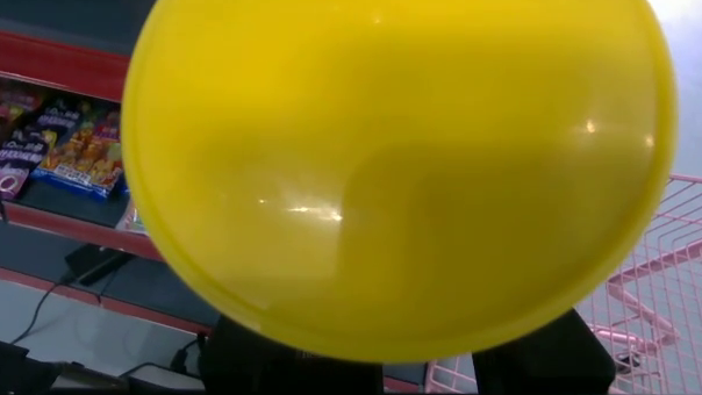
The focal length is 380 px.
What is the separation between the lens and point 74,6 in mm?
347

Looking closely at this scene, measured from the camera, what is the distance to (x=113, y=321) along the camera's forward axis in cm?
107.7

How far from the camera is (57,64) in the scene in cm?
32.6

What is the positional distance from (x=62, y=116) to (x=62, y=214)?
0.232 meters

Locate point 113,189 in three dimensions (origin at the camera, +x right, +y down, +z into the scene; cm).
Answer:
(-44.1, -1.4, 71.3)

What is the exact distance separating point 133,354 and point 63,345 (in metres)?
0.196

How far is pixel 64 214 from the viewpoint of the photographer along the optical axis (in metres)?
0.702

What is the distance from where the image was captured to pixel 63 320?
1076mm

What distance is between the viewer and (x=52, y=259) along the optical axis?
3.451ft

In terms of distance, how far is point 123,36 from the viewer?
0.326 meters

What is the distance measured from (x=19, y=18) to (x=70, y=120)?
539mm

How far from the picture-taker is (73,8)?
0.345 m

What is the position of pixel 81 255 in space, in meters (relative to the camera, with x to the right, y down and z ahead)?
(-0.740, 0.158, 1.057)

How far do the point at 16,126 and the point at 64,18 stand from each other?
61.8 cm

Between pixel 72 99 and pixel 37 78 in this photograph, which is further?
pixel 72 99

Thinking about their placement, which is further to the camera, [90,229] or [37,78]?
[90,229]
